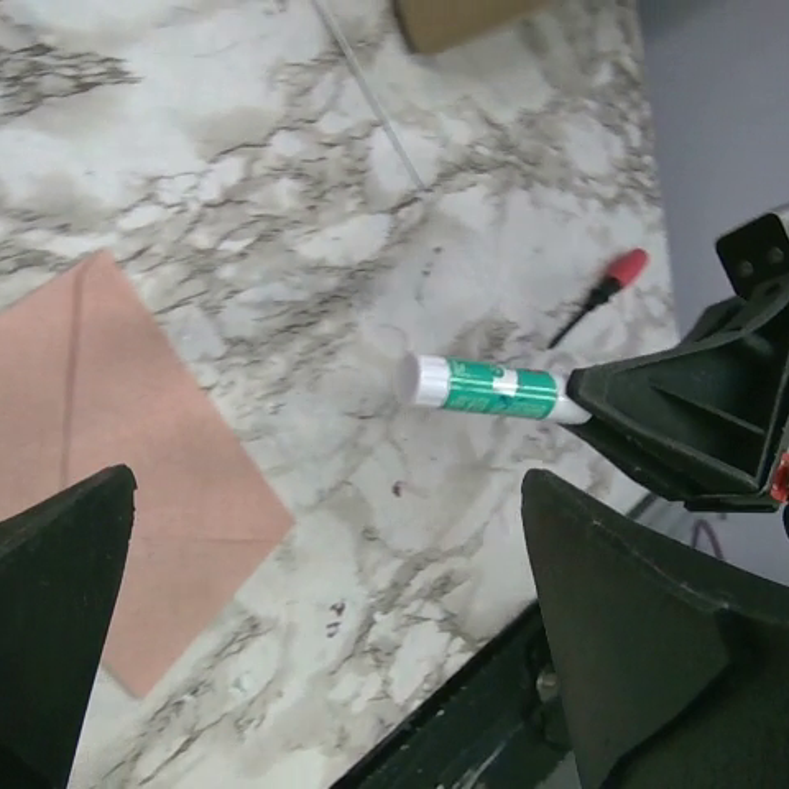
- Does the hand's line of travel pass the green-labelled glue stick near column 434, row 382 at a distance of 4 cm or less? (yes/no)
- No
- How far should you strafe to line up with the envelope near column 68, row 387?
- 11.1 cm left
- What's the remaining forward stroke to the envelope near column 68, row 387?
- Approx. 9.2 cm
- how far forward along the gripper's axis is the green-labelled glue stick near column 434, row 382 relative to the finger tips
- Approx. 7.0 cm
